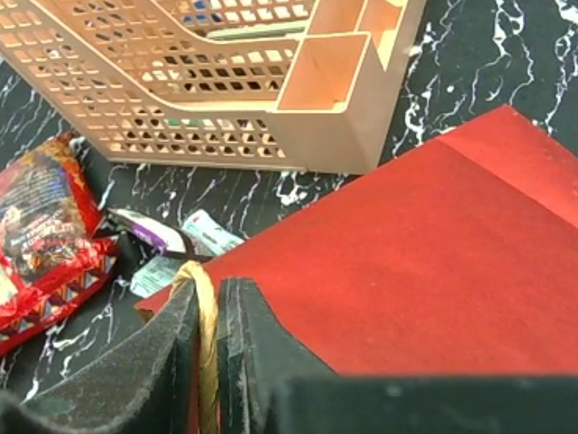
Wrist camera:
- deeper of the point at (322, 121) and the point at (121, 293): the point at (121, 293)
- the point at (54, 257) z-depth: 58.3 centimetres
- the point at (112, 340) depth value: 56.1 centimetres
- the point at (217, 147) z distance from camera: 59.1 centimetres
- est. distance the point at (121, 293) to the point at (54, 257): 7.4 centimetres
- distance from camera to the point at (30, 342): 59.9 centimetres
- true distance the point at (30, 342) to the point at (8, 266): 7.9 centimetres
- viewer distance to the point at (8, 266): 58.5 centimetres
